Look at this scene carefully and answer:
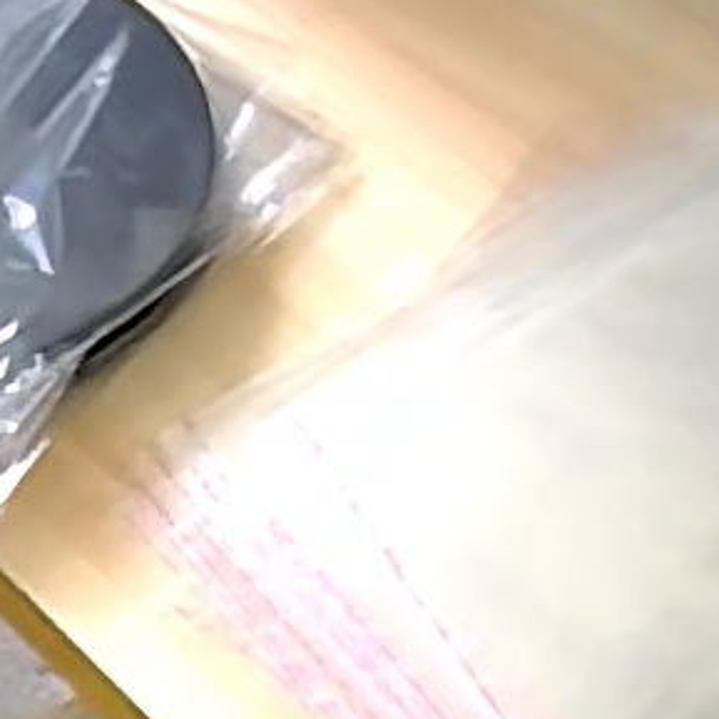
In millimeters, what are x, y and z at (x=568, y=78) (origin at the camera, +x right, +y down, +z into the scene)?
(97, -130, 676)

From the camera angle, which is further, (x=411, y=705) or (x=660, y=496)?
(x=660, y=496)

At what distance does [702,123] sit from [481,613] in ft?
0.885

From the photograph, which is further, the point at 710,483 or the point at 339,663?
the point at 710,483

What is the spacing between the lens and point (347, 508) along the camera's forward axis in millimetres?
539

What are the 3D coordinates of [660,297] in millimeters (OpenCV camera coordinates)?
(125, -26, 608)

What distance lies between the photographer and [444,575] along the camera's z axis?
1.730 feet

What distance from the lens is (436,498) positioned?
0.544m

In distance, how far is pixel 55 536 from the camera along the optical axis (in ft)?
1.710

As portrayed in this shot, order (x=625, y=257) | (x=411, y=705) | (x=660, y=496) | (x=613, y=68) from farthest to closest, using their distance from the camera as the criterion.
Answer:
(x=613, y=68)
(x=625, y=257)
(x=660, y=496)
(x=411, y=705)

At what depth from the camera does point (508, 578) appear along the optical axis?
0.531m

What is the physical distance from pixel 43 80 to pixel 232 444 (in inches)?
7.29

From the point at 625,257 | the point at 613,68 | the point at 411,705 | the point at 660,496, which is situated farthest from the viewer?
the point at 613,68

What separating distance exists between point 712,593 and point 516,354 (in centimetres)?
11.8

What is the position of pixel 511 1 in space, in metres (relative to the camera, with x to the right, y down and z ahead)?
(0.073, -0.172, 0.698)

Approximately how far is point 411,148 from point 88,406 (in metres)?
0.193

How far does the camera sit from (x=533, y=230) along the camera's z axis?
62.3 centimetres

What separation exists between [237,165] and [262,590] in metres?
0.190

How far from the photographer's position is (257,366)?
1.874 feet

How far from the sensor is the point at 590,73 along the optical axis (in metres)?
0.679

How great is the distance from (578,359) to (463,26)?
19.4 cm

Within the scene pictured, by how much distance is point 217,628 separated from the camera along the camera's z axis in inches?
20.16

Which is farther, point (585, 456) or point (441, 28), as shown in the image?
point (441, 28)
